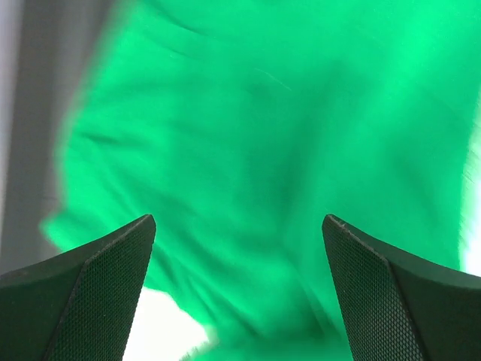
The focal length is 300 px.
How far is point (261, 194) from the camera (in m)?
0.228
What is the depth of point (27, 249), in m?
0.291
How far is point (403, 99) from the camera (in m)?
0.195
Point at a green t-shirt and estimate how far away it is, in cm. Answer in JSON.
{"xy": [239, 120], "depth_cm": 22.2}
